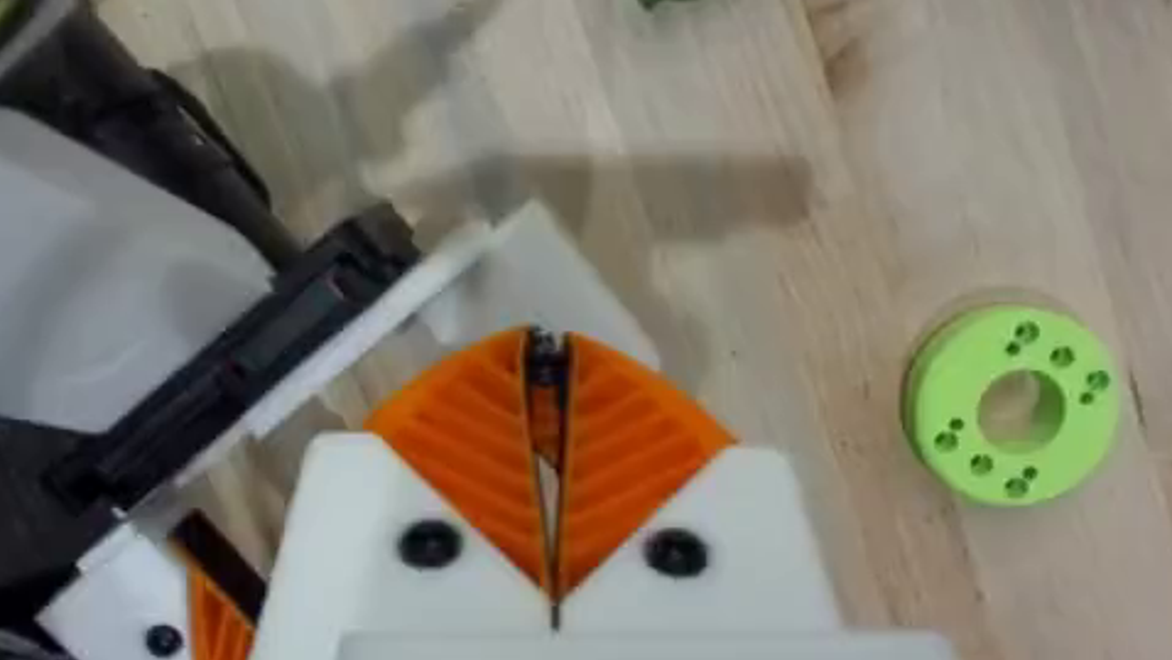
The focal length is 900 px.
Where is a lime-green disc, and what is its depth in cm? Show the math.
Location: (1006, 347)
Endpoints: (903, 404), (1119, 404)
Size in pixels = 1119 - 903 = 216 px
Real size ≈ 9.0 cm
Distance from the camera = focal length × real size / size in pixels = 900 × 9.0 / 216 = 37.5 cm
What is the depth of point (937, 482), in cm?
41.3
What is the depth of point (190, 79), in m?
0.39
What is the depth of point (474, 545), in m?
0.12
